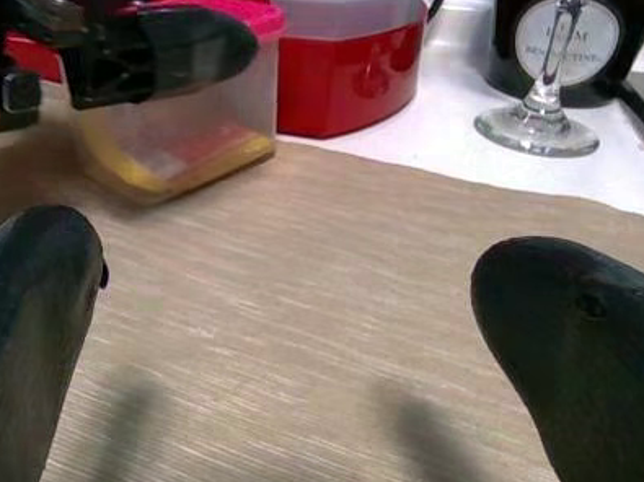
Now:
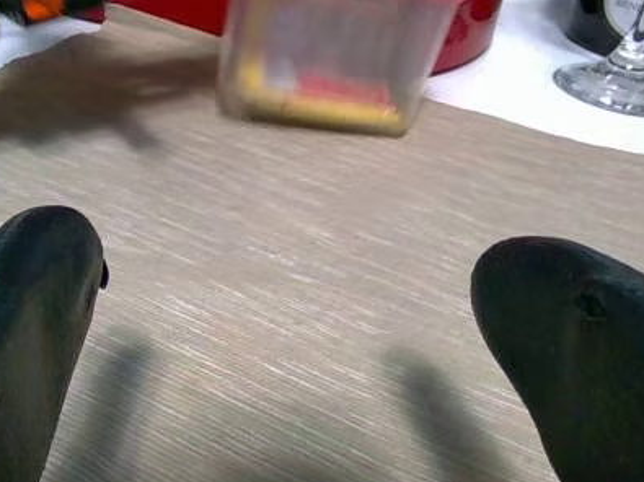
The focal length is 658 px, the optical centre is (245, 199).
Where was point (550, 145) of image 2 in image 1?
[469, 193]
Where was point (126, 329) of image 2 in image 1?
hidden
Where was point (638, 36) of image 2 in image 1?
[547, 80]
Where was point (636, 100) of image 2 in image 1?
[553, 141]
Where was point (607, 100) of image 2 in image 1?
[526, 143]
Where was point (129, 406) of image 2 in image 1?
out of view
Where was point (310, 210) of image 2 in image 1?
[233, 279]
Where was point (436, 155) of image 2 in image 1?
[359, 212]
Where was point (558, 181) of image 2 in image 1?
[477, 229]
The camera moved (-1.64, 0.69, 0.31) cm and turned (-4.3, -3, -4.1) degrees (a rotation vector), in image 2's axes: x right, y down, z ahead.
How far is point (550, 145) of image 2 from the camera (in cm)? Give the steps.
Same point in image 1: (469, 193)
Lens distortion: small
With the camera's turn undone = (469, 193) rotated by (4.3, 3, 4.1) degrees = (510, 161)
Shift in x = 510 - 550 = -40 px
Pixels from centre = 510 - 245 = 265 px
Depth = (focal length * move right - pixels from centre * move ahead) / shift = (658 * (-1.64) - 265 * 0.31) / (-40) = (-1079.12 - 82.15) / (-40) = -1161.27 / (-40) = 29.0 cm
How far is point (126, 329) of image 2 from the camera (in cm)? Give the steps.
Same point in image 1: hidden, so can't triangulate
Depth by eye ~ 17.5 cm
